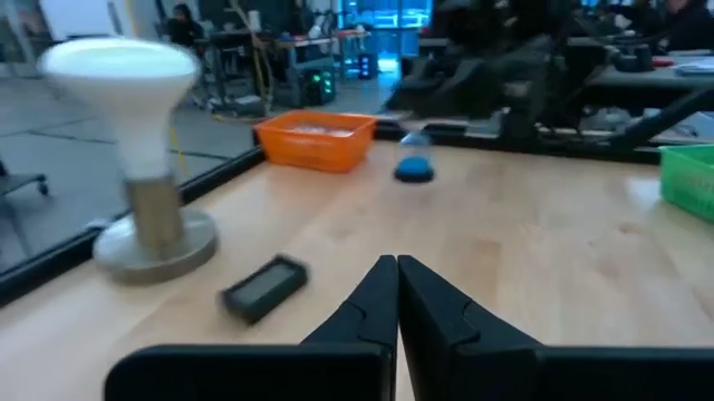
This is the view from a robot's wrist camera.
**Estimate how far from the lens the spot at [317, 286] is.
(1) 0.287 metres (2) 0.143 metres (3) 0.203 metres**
(1) 0.287 metres

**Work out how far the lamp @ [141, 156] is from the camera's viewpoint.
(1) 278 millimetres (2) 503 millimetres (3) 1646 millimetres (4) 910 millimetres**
(1) 278 millimetres

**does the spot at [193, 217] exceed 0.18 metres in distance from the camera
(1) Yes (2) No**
(1) Yes

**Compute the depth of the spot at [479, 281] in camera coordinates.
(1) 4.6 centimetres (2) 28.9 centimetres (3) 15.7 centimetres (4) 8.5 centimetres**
(2) 28.9 centimetres

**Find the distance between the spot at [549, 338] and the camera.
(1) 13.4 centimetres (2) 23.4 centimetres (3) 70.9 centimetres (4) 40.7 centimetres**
(2) 23.4 centimetres

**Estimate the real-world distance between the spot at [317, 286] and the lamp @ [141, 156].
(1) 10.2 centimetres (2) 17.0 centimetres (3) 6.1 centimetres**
(2) 17.0 centimetres

